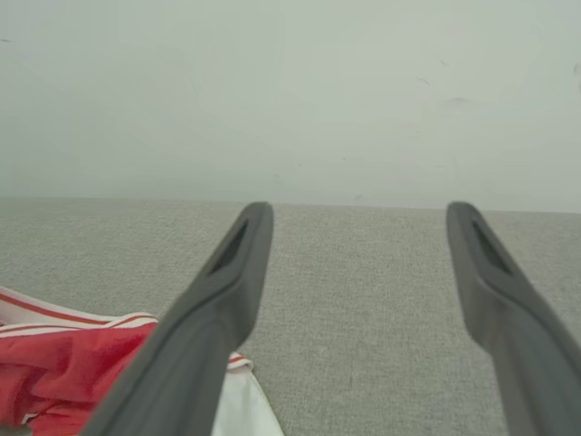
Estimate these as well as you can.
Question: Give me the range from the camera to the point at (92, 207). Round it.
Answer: 53 cm

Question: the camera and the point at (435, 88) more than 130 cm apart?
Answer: Nope

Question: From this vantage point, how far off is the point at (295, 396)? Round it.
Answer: 27 cm

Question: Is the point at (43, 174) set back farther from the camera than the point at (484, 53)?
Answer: Yep

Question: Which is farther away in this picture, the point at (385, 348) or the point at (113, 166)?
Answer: The point at (113, 166)

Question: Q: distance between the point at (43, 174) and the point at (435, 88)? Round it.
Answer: 65 cm

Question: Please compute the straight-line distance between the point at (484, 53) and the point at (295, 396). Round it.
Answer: 49 cm

